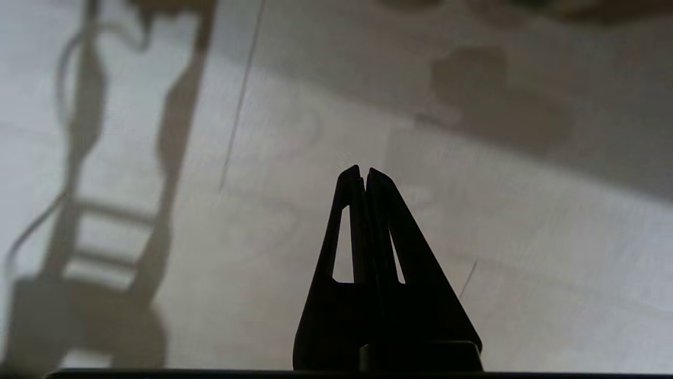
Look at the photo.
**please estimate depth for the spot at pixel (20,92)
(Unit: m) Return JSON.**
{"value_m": 0.314}

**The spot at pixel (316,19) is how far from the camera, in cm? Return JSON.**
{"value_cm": 29.3}

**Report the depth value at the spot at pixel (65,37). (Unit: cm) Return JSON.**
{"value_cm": 29.9}

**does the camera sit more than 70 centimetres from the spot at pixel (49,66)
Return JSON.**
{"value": false}

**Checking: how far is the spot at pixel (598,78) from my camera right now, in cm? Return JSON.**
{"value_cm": 30.4}

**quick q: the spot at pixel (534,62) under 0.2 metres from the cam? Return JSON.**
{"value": false}

